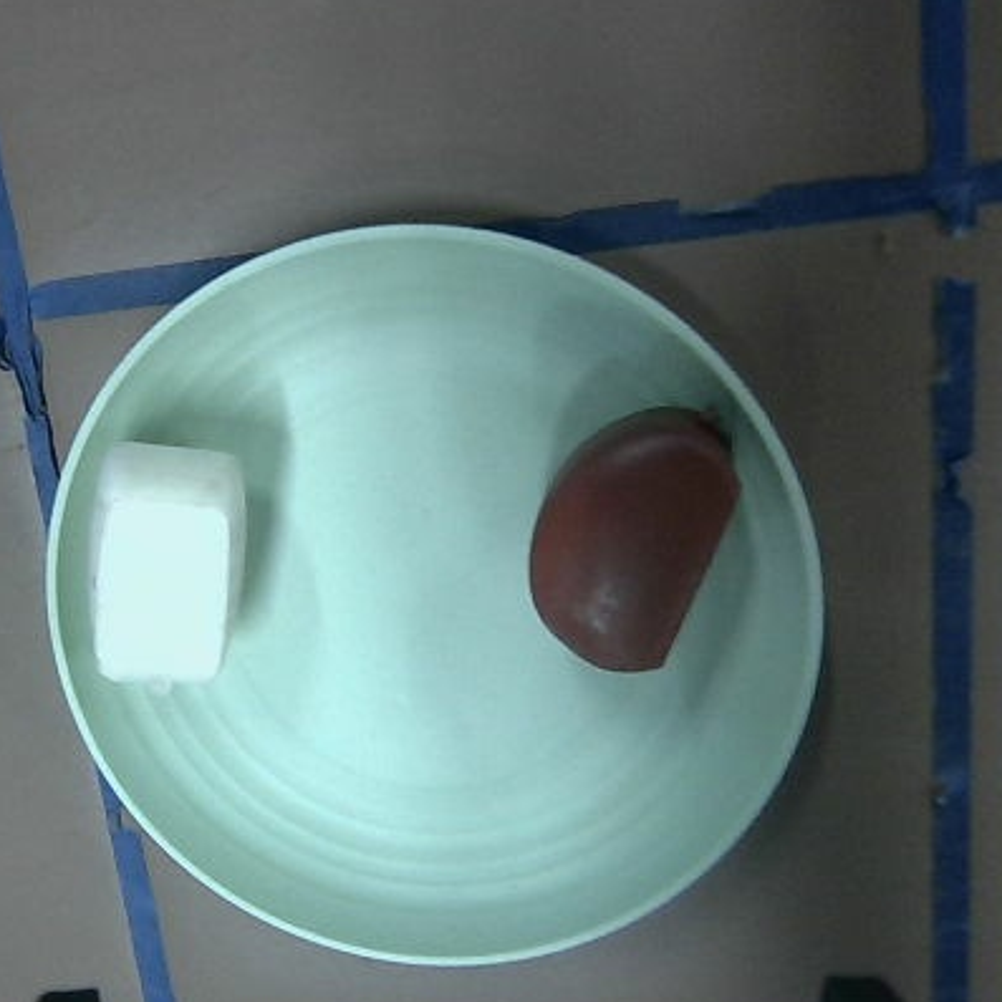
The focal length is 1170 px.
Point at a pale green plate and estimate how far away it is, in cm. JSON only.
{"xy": [402, 776], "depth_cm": 33.7}
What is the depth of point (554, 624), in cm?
27.9
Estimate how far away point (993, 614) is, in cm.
30.5
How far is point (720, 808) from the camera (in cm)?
30.7
